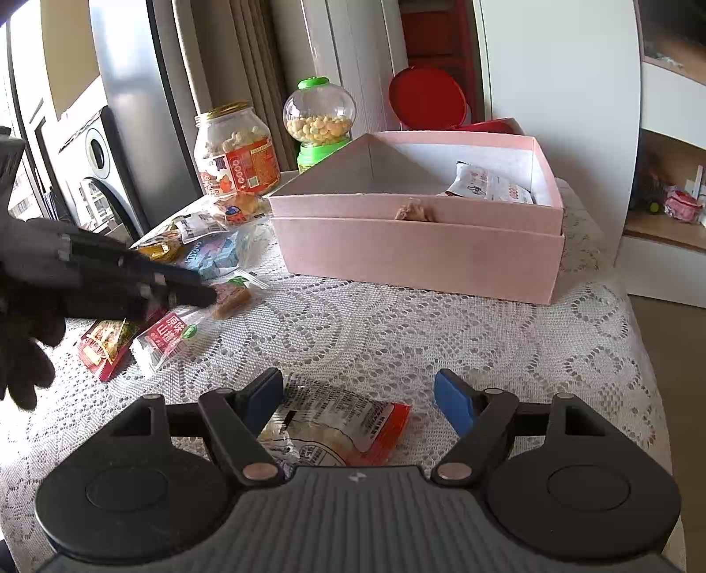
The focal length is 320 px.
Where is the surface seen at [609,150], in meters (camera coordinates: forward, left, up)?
(0.612, -0.670, 0.387)

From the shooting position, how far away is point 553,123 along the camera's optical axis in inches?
25.67

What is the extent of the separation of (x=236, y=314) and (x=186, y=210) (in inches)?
12.63

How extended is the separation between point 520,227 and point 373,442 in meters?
0.134

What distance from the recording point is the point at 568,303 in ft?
0.592

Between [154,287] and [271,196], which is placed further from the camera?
[271,196]

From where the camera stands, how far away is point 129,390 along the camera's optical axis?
0.181 meters

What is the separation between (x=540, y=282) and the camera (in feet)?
0.578

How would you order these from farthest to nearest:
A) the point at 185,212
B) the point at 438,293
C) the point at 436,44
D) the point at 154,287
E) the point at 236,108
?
the point at 436,44 > the point at 185,212 > the point at 236,108 > the point at 438,293 > the point at 154,287

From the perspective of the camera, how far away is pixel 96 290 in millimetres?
120

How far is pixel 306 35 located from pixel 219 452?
0.863 m

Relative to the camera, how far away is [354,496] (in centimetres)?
5.0

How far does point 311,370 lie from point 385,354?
0.042 m

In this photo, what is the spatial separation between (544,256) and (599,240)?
123 millimetres

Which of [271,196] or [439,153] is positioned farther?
[439,153]

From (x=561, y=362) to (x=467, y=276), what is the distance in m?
0.078

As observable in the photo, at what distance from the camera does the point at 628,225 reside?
728mm

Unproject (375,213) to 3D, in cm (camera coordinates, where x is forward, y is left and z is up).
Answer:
(19.6, -1.1, 5.0)

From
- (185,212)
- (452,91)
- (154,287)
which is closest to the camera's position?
(154,287)

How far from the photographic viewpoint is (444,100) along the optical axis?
2.173 feet

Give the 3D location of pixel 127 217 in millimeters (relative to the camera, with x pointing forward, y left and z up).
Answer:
(853, 741, 257)

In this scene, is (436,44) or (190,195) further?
(436,44)

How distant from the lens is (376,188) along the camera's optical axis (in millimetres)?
363
